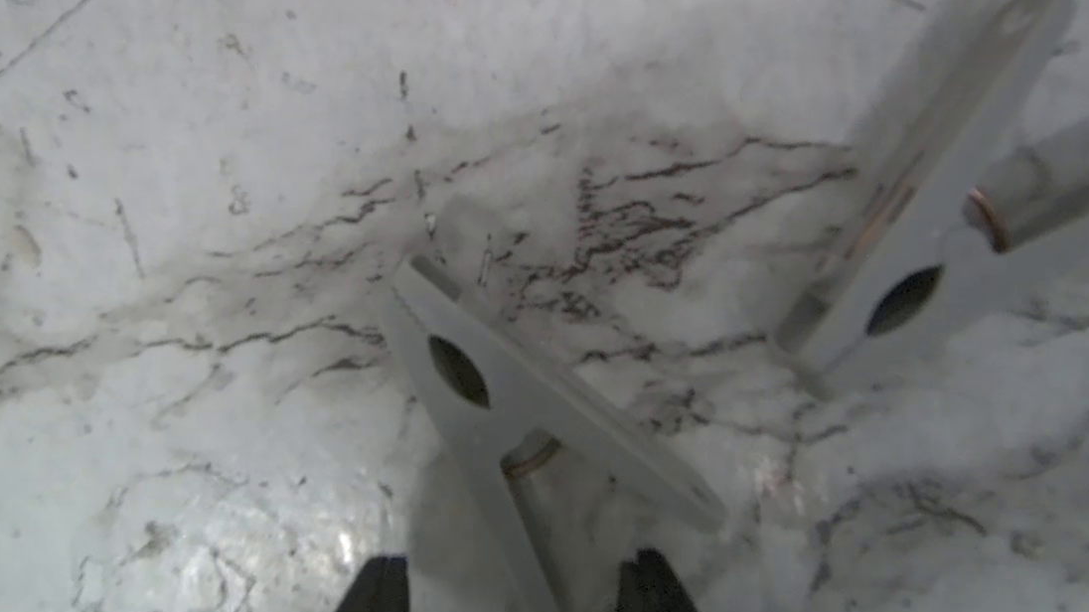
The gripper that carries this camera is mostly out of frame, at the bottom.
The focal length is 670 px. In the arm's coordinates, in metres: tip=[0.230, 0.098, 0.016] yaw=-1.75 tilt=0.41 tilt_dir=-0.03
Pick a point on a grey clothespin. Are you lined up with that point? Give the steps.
Grey clothespin: pixel (964, 234)
Going straight down, the gripper lands at: (519, 575)
Offset right in the image ≈ 0.056 m
Offset up in the image ≈ 0.051 m
Image right, in the arm's axes = (cos(yaw), sin(yaw)) = (cos(-1.75), sin(-1.75)) = (-0.178, -0.984)
Image up, in the arm's axes = (-sin(yaw), cos(yaw)) = (0.984, -0.178)
Move = offset right × image right + offset up × image up = 0.056 × (-0.178, -0.984) + 0.051 × (0.984, -0.178) = (0.040, -0.064) m
New position = tip + move = (0.230, 0.098) + (0.040, -0.064) = (0.270, 0.034) m
Distance to move = √(0.040² + (-0.064)²) = 0.075 m
Lined up (within 0.02 m)? 0.075 ≥ 0.02, so no
